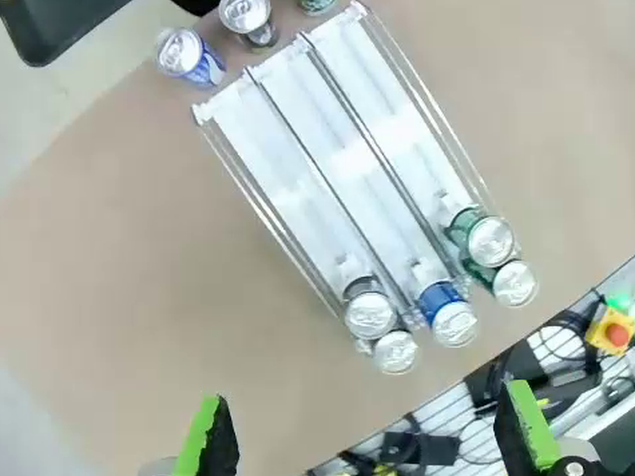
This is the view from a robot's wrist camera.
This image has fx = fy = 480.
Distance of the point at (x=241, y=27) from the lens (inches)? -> approximately 17.7 in
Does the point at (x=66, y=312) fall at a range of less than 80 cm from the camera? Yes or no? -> yes
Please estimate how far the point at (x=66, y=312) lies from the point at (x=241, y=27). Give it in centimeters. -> approximately 45.8 cm
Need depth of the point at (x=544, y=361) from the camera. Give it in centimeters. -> approximately 80.2 cm
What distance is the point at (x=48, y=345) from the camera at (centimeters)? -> approximately 63.7 cm
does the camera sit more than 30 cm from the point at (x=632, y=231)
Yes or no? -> yes
